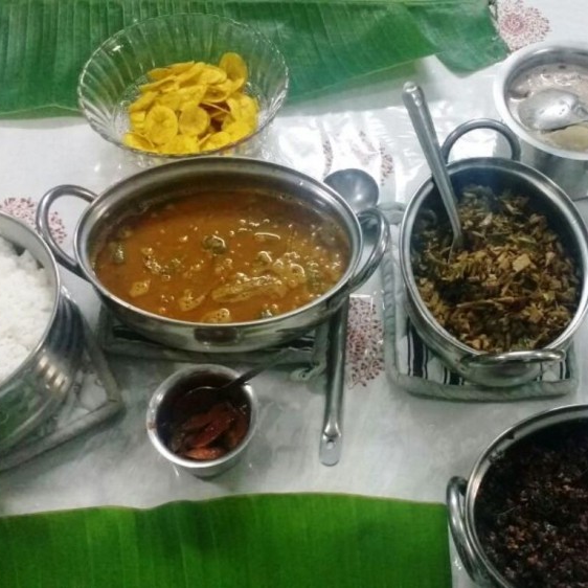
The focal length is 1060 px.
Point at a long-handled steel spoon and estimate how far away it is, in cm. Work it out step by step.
Position in the image: (339, 322)
Edge pixels: (329, 465), (356, 170)
Size in the image = √((356 − 329)² + (465 − 170)²) = 296 px
True size ≈ 23.2 cm
Depth = focal length × true size ÷ size in the image = 1060 × 23.2 ÷ 296 = 83.1 cm
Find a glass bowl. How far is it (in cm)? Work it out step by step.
Position in the image: (170, 49)
Edge pixels: (77, 81), (287, 66)
Size in the image = √((287 − 77)² + (81 − 66)²) = 211 px
True size ≈ 18.9 cm
Depth = focal length × true size ÷ size in the image = 1060 × 18.9 ÷ 211 = 94.9 cm
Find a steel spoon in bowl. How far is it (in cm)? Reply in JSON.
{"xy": [575, 113], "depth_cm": 90.7}
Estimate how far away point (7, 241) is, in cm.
80.4
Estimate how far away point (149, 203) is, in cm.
81.7
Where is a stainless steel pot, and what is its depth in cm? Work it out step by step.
Position in the image: (212, 181)
Edge pixels: (40, 228), (379, 259)
Size in the image = √((379 − 40)² + (259 − 228)²) = 340 px
True size ≈ 25.5 cm
Depth = focal length × true size ÷ size in the image = 1060 × 25.5 ÷ 340 = 79.5 cm
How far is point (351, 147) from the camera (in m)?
0.960
